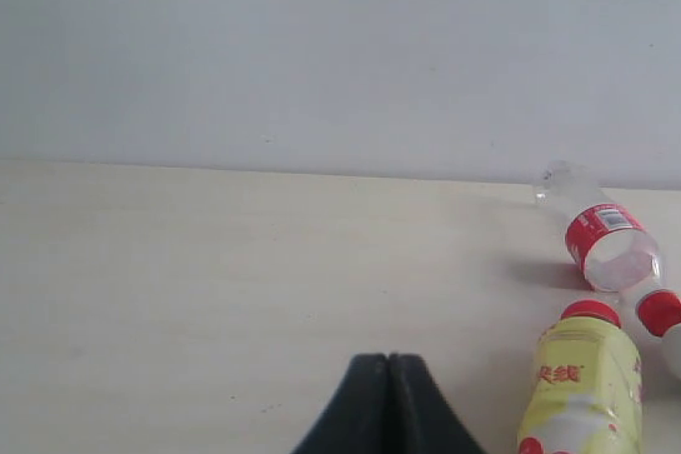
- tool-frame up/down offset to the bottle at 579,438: Down: 127 millimeters
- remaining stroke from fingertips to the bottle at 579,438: 148 millimeters
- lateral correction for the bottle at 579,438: Right
